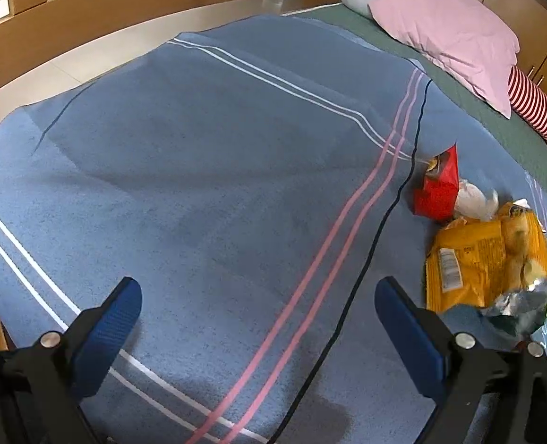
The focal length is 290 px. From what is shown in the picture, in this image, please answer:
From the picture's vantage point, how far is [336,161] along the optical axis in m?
0.254

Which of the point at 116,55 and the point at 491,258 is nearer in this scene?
the point at 491,258

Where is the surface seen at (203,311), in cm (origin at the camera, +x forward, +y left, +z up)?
(15.8, 4.0, -5.2)

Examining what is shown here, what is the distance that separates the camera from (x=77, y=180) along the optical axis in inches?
6.78

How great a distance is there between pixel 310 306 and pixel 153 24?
1.243ft

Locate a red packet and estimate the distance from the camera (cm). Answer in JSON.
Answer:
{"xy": [439, 184], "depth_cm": 22.8}

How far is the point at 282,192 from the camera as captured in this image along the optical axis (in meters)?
0.219

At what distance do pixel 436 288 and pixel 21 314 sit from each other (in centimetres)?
28.7

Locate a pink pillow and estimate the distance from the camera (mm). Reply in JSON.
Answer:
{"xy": [448, 23], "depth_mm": 536}

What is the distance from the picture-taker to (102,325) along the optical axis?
0.251ft

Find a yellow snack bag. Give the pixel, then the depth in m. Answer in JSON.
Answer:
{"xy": [486, 259], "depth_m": 0.178}

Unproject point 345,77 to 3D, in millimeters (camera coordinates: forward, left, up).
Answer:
(352, -101, 195)

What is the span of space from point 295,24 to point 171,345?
518 mm

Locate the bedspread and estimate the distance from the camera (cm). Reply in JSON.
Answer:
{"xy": [198, 160], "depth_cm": 21.4}

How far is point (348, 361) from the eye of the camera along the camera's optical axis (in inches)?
6.51

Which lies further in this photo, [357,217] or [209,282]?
[357,217]

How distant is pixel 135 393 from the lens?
0.123 m

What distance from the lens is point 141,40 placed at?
294mm

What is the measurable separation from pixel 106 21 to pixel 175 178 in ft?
0.735

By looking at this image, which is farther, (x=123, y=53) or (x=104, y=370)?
(x=123, y=53)

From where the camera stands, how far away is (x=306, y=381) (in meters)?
0.153
